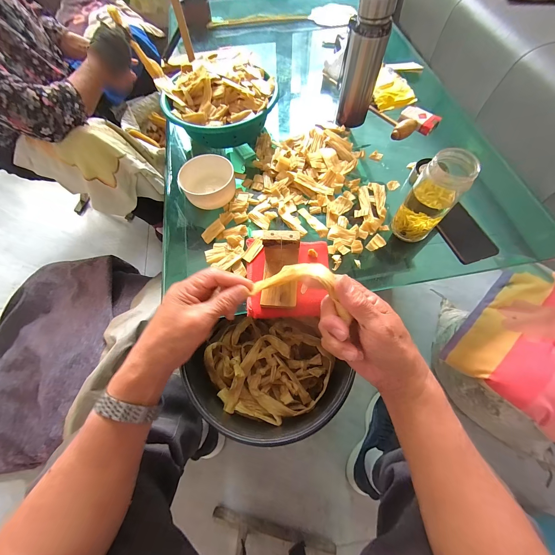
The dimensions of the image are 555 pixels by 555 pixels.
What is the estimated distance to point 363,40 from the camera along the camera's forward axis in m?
0.47

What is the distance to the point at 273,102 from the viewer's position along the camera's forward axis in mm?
525

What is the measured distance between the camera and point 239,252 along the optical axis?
17.92 inches

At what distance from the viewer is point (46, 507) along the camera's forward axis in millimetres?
207

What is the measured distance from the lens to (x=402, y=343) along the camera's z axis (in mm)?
231

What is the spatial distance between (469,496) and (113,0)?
2.01m

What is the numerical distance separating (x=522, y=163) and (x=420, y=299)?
0.51 m

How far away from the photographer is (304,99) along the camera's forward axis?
3.137 ft

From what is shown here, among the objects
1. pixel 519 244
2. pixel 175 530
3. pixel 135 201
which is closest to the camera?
pixel 175 530

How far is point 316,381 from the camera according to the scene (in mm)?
550

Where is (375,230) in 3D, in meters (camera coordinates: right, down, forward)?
(0.191, -0.091, 0.467)

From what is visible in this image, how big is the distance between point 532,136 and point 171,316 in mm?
1064

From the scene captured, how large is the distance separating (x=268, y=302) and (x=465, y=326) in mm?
431

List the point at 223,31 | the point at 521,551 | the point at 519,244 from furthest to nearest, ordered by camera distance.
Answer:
the point at 223,31
the point at 519,244
the point at 521,551

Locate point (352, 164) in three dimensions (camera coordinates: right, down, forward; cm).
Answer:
(16.9, -25.5, 53.8)

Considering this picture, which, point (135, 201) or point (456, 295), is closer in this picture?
point (135, 201)

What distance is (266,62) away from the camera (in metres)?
0.83

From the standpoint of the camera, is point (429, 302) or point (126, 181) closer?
point (126, 181)

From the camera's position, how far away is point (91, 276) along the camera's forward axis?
0.76m

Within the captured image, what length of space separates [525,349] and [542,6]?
117.7 centimetres

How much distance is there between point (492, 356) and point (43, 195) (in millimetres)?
1656

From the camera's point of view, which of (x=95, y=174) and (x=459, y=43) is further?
(x=459, y=43)

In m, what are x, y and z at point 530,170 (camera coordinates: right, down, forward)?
(0.758, -0.321, 0.716)
